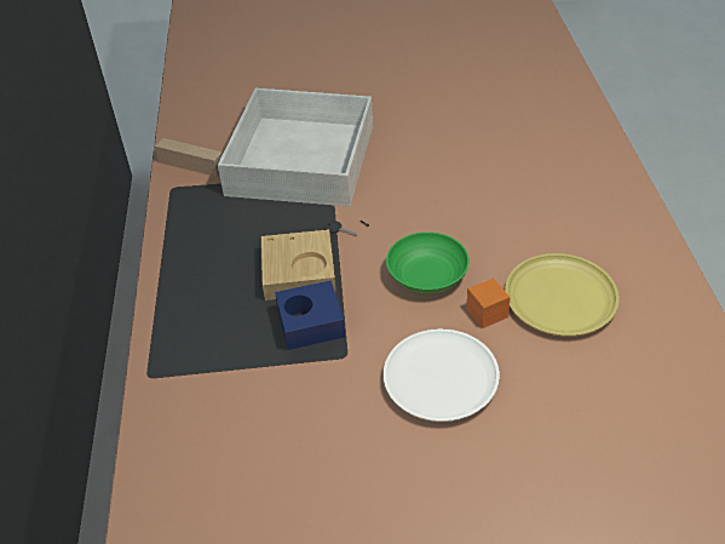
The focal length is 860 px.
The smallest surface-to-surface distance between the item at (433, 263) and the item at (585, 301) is 5.7 centimeters.
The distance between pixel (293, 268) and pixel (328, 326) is 13.1 centimeters.
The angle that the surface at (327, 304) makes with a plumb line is 90 deg.
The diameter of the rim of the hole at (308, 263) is 4.9 centimeters.
